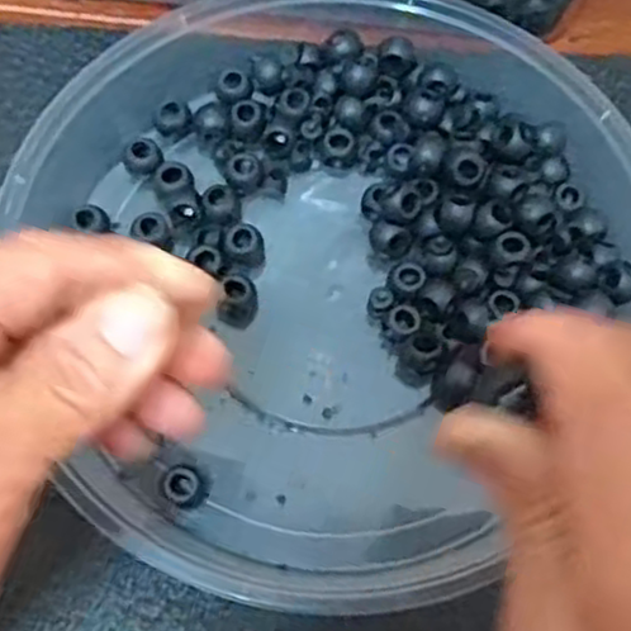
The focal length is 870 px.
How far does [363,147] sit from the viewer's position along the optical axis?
1.166 feet

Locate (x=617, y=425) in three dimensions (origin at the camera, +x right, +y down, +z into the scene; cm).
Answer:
(5.9, 2.1, 16.8)

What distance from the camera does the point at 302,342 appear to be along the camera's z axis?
328mm

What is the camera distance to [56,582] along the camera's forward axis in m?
0.291

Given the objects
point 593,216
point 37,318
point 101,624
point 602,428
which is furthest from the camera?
point 593,216

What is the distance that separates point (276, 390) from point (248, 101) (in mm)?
119

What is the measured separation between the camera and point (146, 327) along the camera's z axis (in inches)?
7.99

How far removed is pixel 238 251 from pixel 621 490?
200 millimetres

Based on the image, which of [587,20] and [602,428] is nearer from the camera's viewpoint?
[602,428]

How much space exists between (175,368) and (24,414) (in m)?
0.055

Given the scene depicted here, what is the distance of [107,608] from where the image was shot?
0.951ft

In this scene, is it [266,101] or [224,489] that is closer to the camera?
[224,489]

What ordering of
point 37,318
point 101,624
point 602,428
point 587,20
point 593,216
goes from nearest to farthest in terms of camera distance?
point 602,428, point 37,318, point 101,624, point 593,216, point 587,20

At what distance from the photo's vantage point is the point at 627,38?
0.398 m

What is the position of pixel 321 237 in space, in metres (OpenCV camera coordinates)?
(0.002, -0.031, 0.347)

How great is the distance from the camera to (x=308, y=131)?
354mm

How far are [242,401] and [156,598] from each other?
0.074 meters

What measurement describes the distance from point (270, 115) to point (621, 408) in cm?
22.5

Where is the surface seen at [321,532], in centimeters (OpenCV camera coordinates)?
(0.2, 7.6, 30.2)

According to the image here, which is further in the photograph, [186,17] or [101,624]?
[186,17]

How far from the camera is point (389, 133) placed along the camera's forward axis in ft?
1.150

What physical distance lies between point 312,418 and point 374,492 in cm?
3.5

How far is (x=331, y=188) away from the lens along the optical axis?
35.4 centimetres
